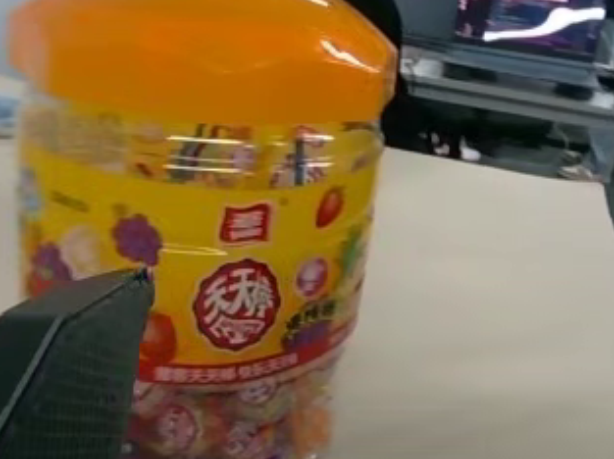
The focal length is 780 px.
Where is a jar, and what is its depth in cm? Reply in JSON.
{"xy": [201, 228], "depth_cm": 25.6}
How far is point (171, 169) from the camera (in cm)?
24.8
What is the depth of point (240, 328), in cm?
27.3
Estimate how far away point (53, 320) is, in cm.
7.5
